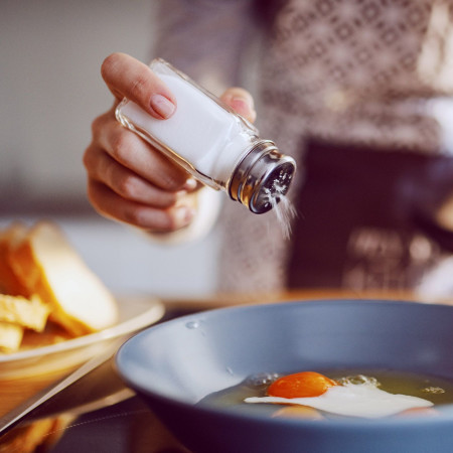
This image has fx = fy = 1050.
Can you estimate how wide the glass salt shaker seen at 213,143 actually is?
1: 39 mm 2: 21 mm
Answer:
1
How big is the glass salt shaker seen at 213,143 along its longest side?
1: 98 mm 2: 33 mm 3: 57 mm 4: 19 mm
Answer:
1
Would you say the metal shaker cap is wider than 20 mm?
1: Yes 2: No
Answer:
1
